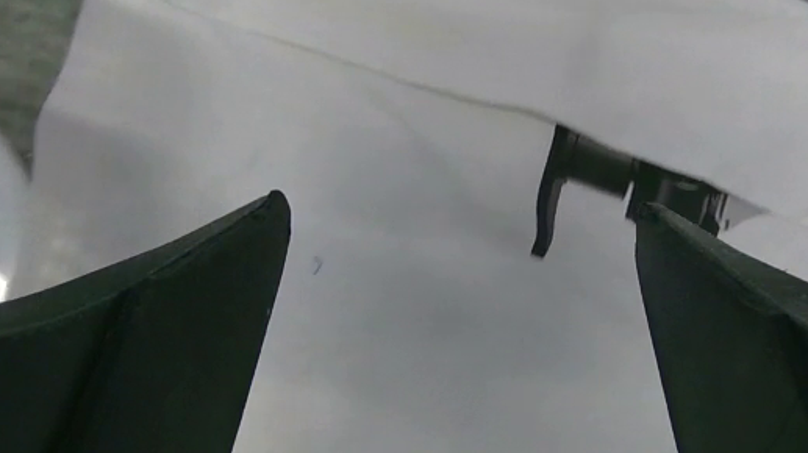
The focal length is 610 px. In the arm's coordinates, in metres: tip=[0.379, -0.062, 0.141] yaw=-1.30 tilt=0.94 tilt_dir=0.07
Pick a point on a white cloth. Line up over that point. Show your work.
White cloth: at (352, 13)
Going straight down, the gripper lands at: (398, 190)
Error right in the picture ≈ -0.022 m
Error up in the picture ≈ 0.076 m
Picture right, in the arm's axes = (cos(yaw), sin(yaw)) = (cos(-1.30), sin(-1.30)) = (0.267, -0.964)
Picture up, in the arm's axes = (-sin(yaw), cos(yaw)) = (0.964, 0.267)
Move = error right × picture right + error up × picture up = -0.022 × (0.267, -0.964) + 0.076 × (0.964, 0.267) = (0.067, 0.041) m
New position = tip + move = (0.379, -0.062) + (0.067, 0.041) = (0.446, -0.021) m
Length of the move = √(0.067² + 0.041²) = 0.079 m
Lined up before moving (within 0.02 m)? 0.079 ≥ 0.02, so no
